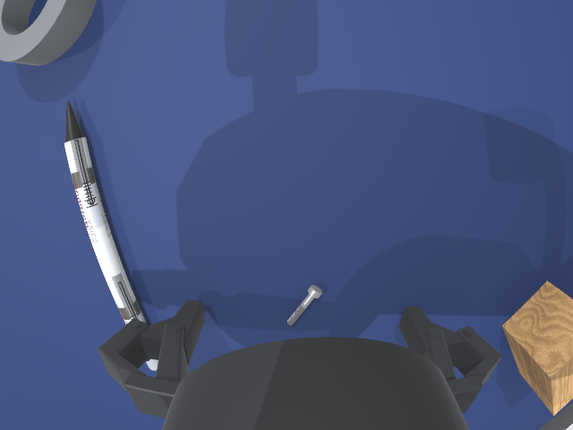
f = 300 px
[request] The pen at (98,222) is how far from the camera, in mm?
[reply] The camera is 103 mm from the pen at (98,222).
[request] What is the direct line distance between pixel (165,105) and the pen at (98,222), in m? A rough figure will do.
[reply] I get 0.05 m.
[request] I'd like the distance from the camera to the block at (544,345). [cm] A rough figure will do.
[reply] 11 cm from the camera.
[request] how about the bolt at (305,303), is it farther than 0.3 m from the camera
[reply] No
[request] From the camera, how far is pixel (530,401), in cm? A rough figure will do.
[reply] Pixel (530,401) sits about 18 cm away.
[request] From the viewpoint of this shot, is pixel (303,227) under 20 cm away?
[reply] Yes
